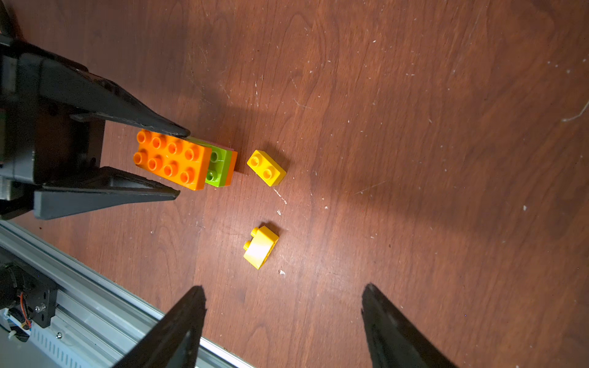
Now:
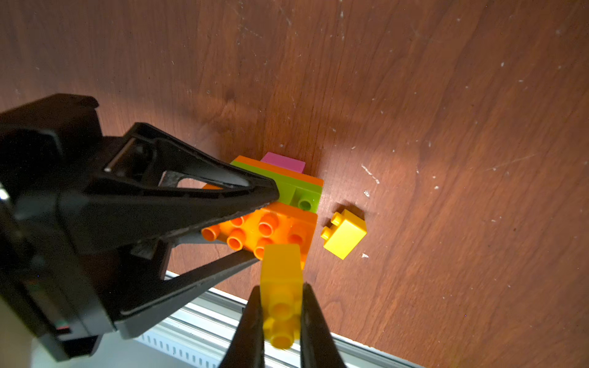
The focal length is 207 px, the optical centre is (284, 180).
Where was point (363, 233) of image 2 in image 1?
[272, 242]
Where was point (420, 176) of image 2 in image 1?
[314, 198]
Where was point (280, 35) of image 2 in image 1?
[223, 103]
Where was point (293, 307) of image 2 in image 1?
moved
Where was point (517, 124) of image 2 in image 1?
[368, 159]
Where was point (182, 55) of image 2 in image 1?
[167, 114]
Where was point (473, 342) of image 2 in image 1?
out of view
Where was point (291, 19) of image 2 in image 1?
[229, 95]
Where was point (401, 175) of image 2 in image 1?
[300, 197]
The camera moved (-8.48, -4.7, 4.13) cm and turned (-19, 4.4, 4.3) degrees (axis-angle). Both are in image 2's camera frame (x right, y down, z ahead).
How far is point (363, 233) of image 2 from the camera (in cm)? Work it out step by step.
Match in image 1: (272, 242)
Lens distortion: small
Corrected for the turn = (272, 242) rotated by (19, -4.4, -4.3) degrees = (259, 173)
Disparity in x = 259 − 363 = -104 px
Pixels from centre = 259 − 284 = -25 px
Depth = (focal length × move right − pixels from centre × move ahead) ÷ disparity = (207 × (-8.48) − (-25) × 4.13) ÷ (-104) = (-1755.36 − (-103.25)) ÷ (-104) = -1652.11 ÷ (-104) = 15.9 cm
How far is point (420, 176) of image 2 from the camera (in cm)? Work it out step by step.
Match in image 1: (314, 198)
Lens distortion: small
Corrected for the turn = (314, 198) rotated by (19, -4.4, -4.3) degrees = (297, 127)
Disparity in x = 297 − 420 = -123 px
Pixels from centre = 297 − 284 = 13 px
Depth = (focal length × move right − pixels from centre × move ahead) ÷ disparity = (207 × (-8.48) − 13 × 4.13) ÷ (-123) = (-1755.36 − 53.69) ÷ (-123) = -1809.05 ÷ (-123) = 14.7 cm
